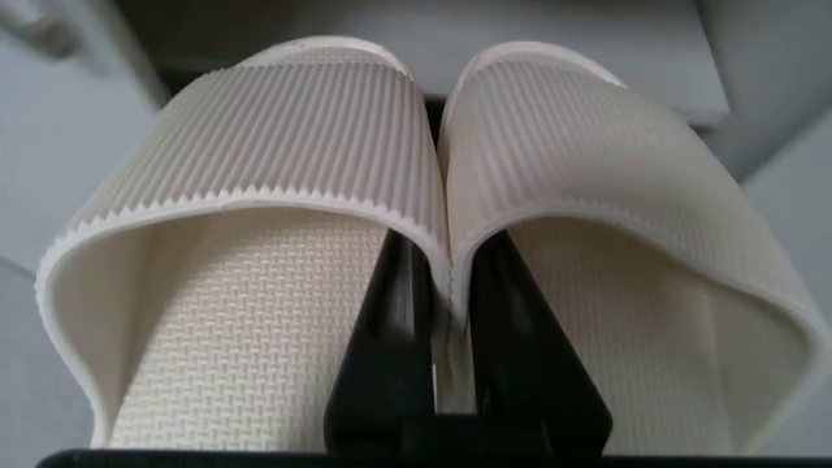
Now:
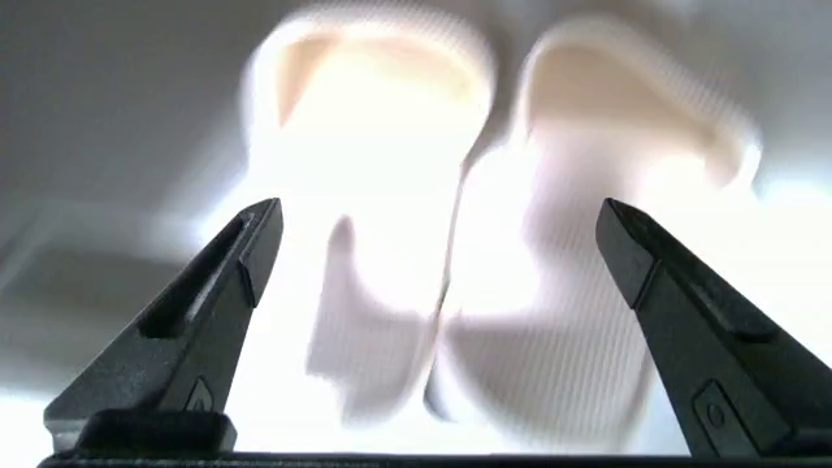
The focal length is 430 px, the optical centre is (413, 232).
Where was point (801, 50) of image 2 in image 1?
out of view
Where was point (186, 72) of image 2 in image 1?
out of view
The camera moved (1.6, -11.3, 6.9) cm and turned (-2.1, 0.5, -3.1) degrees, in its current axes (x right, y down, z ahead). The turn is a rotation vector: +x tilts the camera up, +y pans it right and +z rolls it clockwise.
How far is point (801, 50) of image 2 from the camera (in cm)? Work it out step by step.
Match in image 1: out of view, so can't triangulate
Depth ≈ 18.2 cm
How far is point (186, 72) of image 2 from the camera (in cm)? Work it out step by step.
Match in image 1: out of view, so can't triangulate
Depth ≈ 20.5 cm
